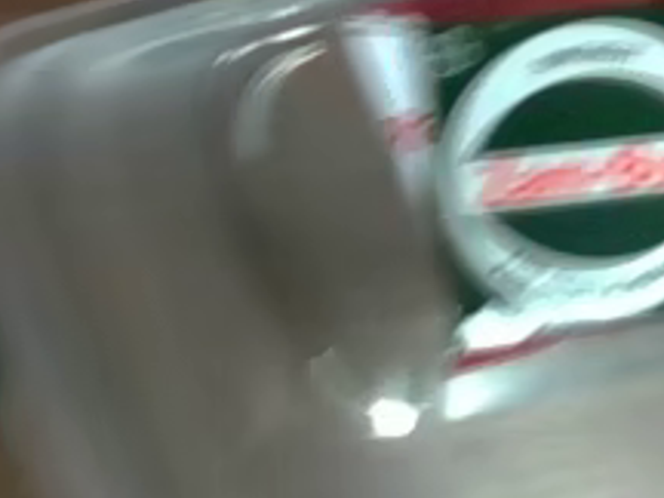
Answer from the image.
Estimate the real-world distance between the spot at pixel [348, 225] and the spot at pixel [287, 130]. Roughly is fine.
Approximately 3 centimeters

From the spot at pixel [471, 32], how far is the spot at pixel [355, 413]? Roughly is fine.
Approximately 13 centimeters

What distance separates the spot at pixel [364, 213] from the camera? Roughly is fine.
Approximately 26 centimeters

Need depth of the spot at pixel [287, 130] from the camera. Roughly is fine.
Approximately 26 centimeters

